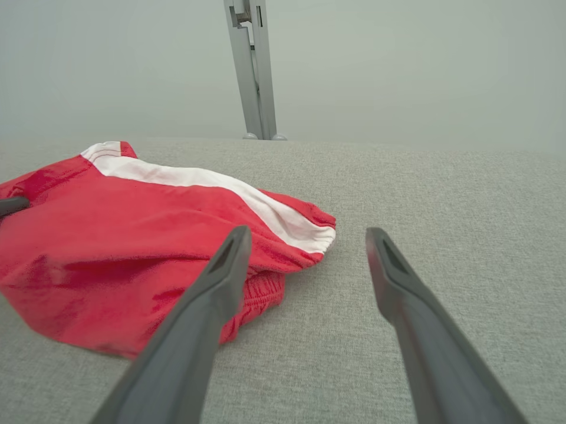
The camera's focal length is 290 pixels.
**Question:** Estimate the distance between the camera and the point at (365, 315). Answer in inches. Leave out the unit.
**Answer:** 7.5

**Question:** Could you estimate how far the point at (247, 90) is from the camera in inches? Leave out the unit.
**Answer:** 26.0

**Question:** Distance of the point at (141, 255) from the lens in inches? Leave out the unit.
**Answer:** 6.8

